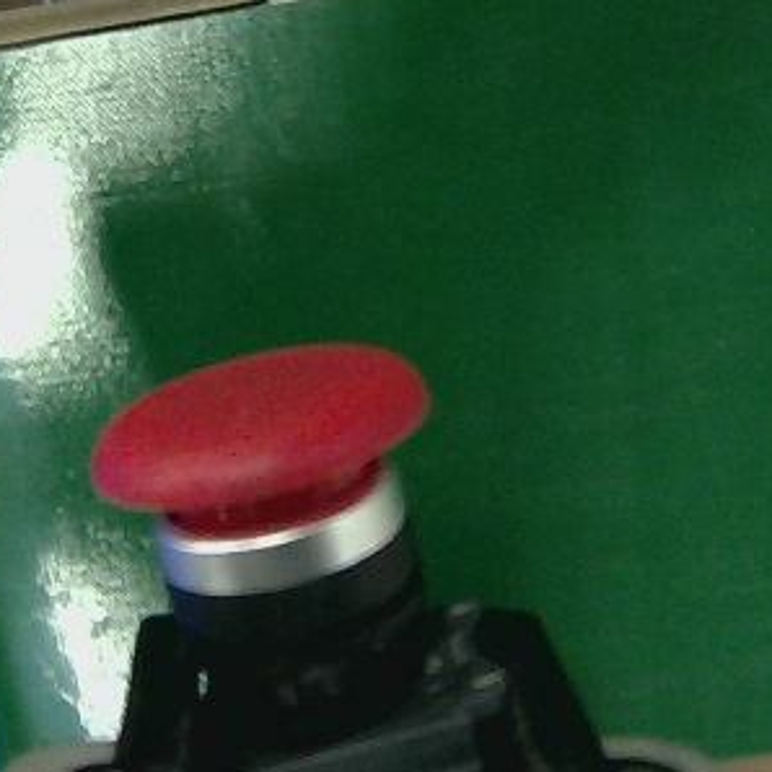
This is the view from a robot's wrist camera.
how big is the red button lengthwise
1.7 in

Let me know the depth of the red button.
5.7 in

